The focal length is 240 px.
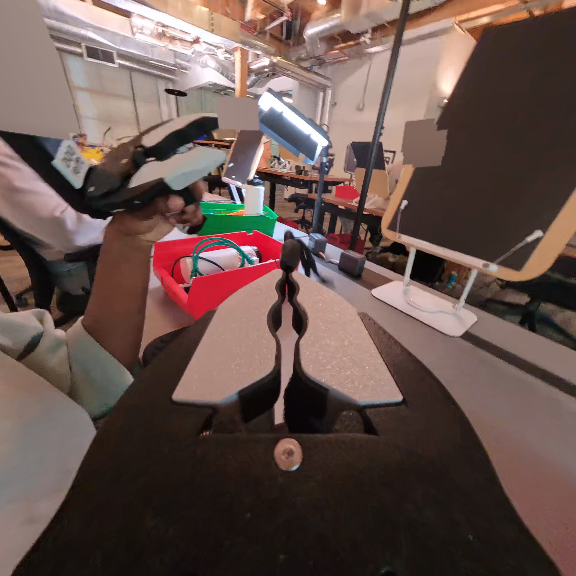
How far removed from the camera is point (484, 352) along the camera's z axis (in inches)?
19.24

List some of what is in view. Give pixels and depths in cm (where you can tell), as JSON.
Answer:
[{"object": "thin black cable", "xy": [290, 253]}, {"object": "white stand", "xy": [430, 310], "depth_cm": 60.3}, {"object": "green bin", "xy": [237, 222], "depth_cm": 86.6}, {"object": "table", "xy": [467, 383], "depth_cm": 41.3}, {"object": "red bin", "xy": [224, 288], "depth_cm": 48.4}]

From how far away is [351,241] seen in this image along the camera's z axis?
75.43 inches

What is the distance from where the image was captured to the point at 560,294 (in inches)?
56.92

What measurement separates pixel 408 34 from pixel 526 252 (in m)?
5.599

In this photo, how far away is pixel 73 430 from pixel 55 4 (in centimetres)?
673.4

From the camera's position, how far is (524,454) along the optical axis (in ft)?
1.029

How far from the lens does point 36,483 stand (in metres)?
0.181

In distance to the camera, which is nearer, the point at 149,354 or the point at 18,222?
the point at 149,354

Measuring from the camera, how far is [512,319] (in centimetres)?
193.7

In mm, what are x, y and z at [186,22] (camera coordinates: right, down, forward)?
(-1507, -3945, 3597)

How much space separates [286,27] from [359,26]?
200.4 centimetres

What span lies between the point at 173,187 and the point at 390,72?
1.821 meters

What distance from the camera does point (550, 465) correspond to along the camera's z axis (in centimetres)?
30.5

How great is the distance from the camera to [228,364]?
0.073 meters

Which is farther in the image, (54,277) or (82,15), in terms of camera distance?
(82,15)

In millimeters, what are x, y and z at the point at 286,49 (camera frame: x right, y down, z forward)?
(-38, -4601, 4659)

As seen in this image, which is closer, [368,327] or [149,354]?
[368,327]
